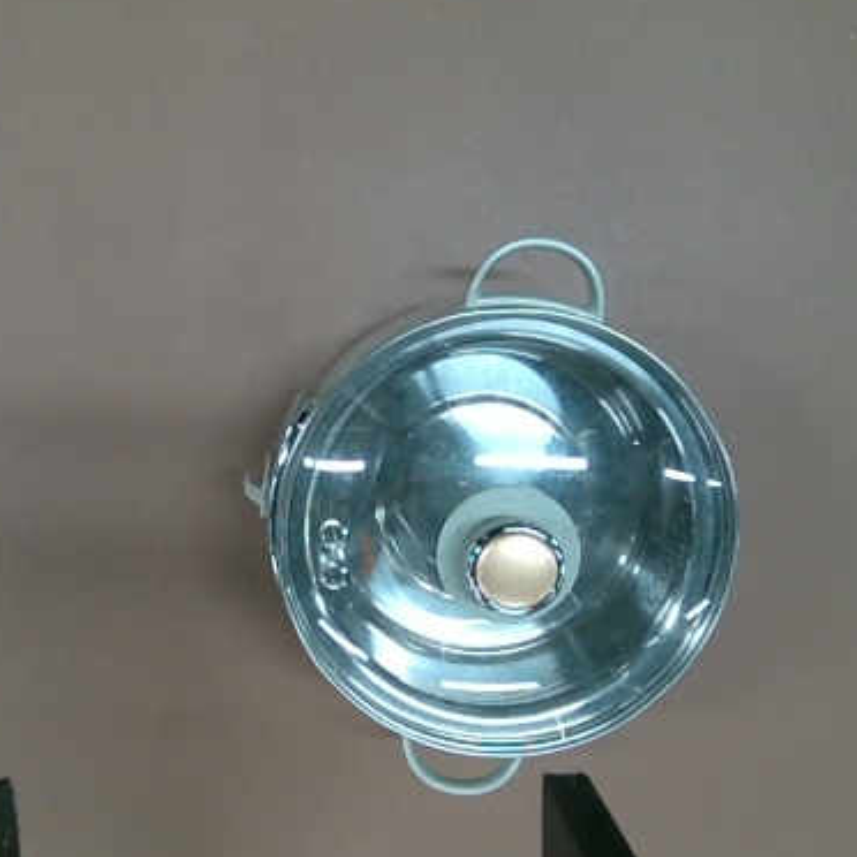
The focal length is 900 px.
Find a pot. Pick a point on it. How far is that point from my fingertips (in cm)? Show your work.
Where the fingertips would meet: pixel (281, 791), depth ≈ 16.4 cm
Pot: pixel (496, 498), depth ≈ 43.6 cm
Ahead = object depth − fingertip depth = 43.6 − 16.4 = 27.2 cm
Right of the fingertips ≈ 8.7 cm
Down from the fingertips ≈ -4.4 cm
Straight-line distance = √(ahead² + right² + down²) = √(27.2² + 8.7² + (-4.4)²) = 28.9 cm
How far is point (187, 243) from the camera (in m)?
0.579
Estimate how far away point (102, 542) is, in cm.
61.7
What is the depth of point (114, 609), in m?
0.625
